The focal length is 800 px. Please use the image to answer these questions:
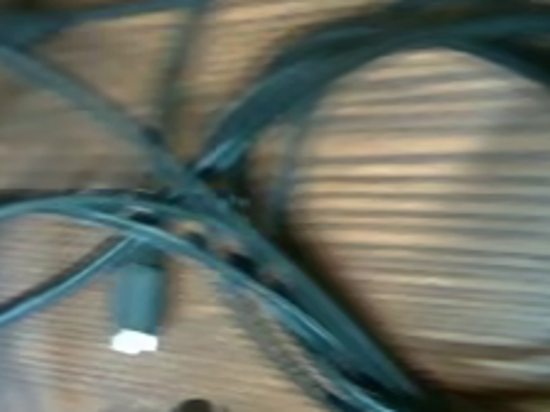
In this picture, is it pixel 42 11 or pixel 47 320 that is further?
pixel 47 320

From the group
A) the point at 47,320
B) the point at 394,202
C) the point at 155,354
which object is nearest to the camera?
the point at 394,202

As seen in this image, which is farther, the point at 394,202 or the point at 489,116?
the point at 394,202

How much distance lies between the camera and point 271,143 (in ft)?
0.57

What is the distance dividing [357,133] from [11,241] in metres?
0.12

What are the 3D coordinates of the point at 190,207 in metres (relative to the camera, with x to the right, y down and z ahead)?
(-0.018, 0.000, 0.192)

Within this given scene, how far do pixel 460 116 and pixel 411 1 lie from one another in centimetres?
2.3

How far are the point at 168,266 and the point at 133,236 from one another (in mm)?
11

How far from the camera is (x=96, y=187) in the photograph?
21.4 centimetres

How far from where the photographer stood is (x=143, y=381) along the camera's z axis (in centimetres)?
23.8

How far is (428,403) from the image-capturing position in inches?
7.03

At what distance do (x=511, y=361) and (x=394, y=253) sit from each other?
3.3cm

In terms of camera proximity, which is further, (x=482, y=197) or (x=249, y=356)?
(x=249, y=356)

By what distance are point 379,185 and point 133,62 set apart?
6.5 cm

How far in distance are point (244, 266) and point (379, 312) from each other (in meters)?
0.03

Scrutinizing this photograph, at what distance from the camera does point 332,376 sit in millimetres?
190

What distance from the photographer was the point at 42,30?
200 millimetres

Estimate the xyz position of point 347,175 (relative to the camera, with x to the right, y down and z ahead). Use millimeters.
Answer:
(15, -6, 167)

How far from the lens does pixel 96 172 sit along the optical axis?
212 millimetres

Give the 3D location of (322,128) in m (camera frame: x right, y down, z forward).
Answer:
(0.010, -0.016, 0.165)

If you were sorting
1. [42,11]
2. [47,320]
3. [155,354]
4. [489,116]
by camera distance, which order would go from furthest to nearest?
[47,320], [155,354], [42,11], [489,116]

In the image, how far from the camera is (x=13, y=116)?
221 millimetres

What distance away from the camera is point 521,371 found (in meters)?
0.16
